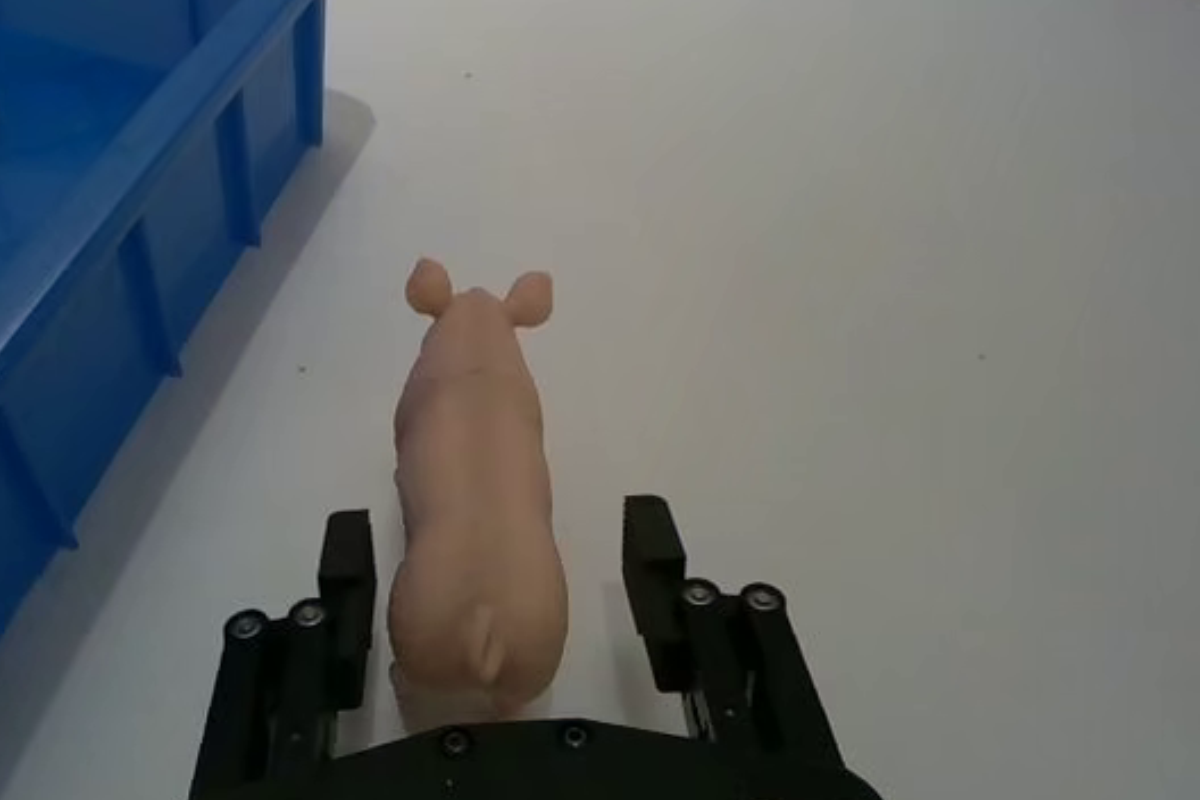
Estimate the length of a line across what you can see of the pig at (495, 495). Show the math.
Actual span: about 2.8 cm
Endpoints: (398, 492), (550, 497)
Span in the image = sqrt((550 - 398)^2 + (497 - 492)^2) = 152 px
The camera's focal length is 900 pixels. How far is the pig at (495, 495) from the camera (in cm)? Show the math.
Distance = focal length * actual span / span in the image = 900 * 2.8 / 152 = 16.6 cm
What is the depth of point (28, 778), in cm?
15.7
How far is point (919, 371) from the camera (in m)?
0.252
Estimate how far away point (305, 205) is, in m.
0.261
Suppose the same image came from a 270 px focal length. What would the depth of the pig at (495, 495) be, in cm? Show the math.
Distance = focal length * actual span / span in the image = 270 * 2.8 / 152 = 5.0 cm
